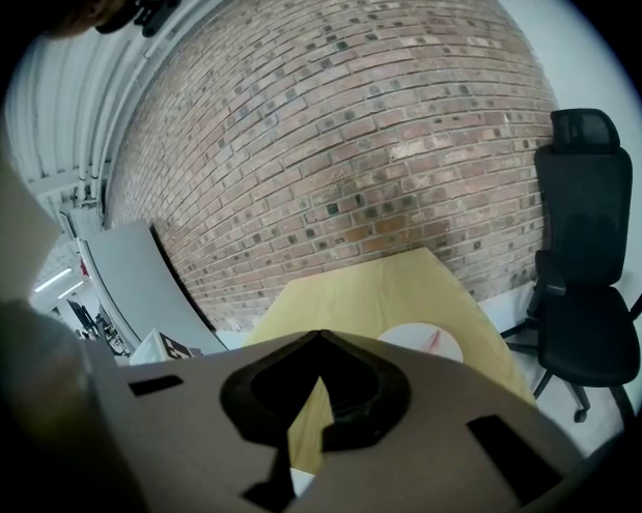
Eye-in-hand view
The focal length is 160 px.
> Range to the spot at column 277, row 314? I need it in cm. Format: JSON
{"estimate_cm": 50.7}
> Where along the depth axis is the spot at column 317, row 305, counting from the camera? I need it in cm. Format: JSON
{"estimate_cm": 47.5}
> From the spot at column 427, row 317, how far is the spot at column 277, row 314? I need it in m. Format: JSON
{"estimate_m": 0.442}
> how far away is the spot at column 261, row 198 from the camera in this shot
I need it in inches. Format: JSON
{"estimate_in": 24.0}
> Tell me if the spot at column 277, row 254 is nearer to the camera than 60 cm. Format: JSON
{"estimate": false}
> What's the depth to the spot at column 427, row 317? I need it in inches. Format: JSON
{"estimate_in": 10.8}
